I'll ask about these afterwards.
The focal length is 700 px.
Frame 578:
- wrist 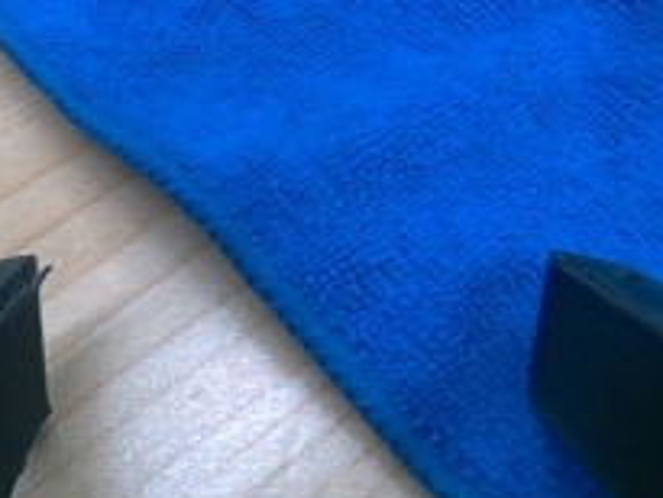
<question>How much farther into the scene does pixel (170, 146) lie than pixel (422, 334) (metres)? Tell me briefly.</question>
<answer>Approximately 0.023 meters.</answer>
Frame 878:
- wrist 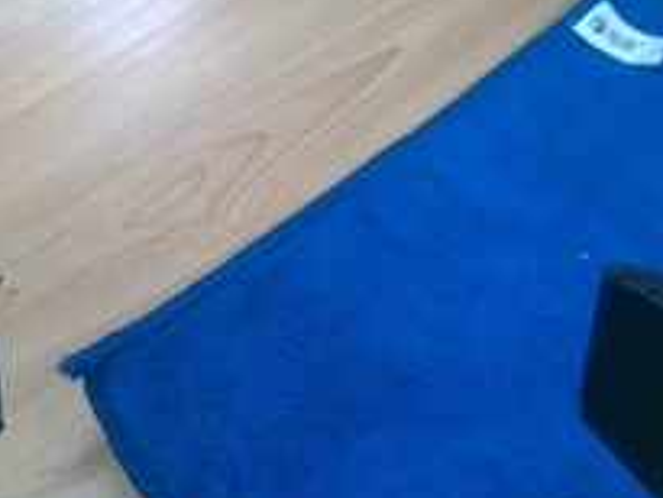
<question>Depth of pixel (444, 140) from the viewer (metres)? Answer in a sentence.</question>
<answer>Its depth is about 0.250 meters.</answer>
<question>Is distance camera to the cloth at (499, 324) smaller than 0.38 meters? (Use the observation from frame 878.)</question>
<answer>yes</answer>
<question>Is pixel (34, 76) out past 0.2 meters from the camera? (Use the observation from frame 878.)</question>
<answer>yes</answer>
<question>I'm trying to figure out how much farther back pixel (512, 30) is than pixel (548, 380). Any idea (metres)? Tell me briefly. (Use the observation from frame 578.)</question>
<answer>0.035 meters, approximately.</answer>
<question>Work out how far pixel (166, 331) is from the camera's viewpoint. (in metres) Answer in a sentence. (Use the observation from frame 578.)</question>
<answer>Pixel (166, 331) sits about 0.109 meters away.</answer>
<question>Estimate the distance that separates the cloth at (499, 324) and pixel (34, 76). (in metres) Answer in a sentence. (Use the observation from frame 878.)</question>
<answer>It's about 0.180 meters.</answer>
